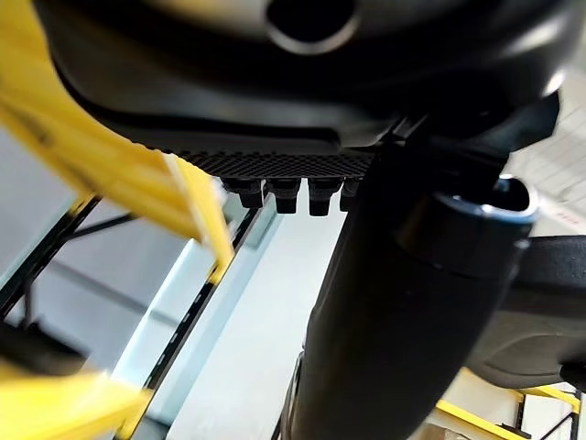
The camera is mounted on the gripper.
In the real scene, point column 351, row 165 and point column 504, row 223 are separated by 3.8 centimeters, point to point.
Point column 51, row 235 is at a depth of 69.4 centimeters.
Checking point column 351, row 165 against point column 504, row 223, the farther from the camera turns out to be point column 351, row 165.
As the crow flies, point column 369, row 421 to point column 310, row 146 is 7.1 centimeters.
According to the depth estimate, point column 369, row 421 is 7.3 centimeters from the camera.
